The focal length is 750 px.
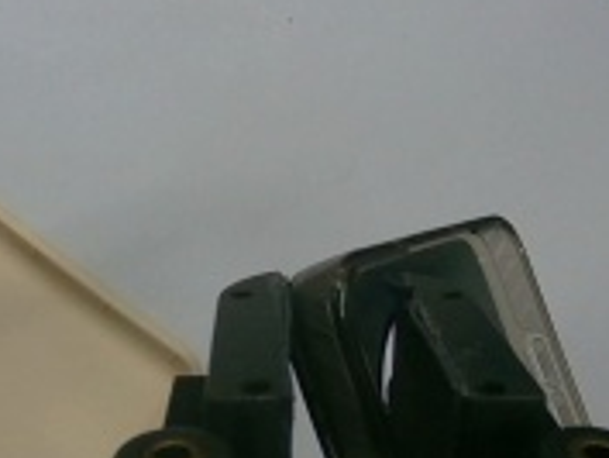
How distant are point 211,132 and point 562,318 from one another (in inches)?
6.20

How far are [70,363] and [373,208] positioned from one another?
133 mm

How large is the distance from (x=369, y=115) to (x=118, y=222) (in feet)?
0.409

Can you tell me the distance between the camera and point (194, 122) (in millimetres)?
280

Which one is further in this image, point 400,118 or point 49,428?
point 400,118

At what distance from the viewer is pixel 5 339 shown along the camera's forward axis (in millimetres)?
209

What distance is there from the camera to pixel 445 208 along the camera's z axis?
12.15 inches

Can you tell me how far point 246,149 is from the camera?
28.4 centimetres

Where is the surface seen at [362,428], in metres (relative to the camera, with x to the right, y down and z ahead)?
(0.008, 0.026, 0.097)

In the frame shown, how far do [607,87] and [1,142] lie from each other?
1.000ft

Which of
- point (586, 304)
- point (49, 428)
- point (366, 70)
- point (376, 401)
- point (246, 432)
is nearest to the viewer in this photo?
point (246, 432)

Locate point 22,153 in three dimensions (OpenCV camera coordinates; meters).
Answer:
(-0.093, -0.025, 0.244)

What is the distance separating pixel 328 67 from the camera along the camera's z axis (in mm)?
325

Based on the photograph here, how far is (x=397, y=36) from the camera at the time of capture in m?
0.354

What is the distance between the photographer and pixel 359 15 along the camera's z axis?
0.352 m

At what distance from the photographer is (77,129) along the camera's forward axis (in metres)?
0.258

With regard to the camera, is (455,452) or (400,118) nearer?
(455,452)

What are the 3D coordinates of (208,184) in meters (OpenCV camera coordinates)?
(-0.035, -0.016, 0.268)

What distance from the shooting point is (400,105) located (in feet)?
1.084

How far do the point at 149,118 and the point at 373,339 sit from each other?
0.190 meters

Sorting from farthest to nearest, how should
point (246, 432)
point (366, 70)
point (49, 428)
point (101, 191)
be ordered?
point (366, 70)
point (101, 191)
point (49, 428)
point (246, 432)
